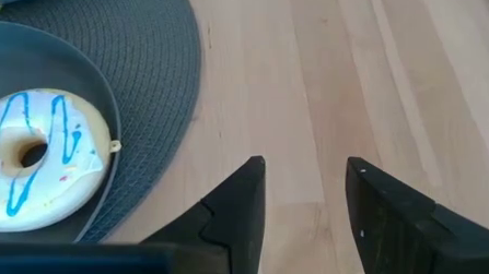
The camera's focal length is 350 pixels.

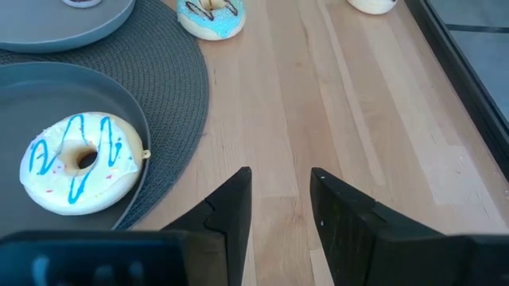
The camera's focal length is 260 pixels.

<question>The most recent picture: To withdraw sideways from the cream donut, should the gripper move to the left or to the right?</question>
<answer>Right.</answer>
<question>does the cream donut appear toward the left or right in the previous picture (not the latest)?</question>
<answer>Left.</answer>
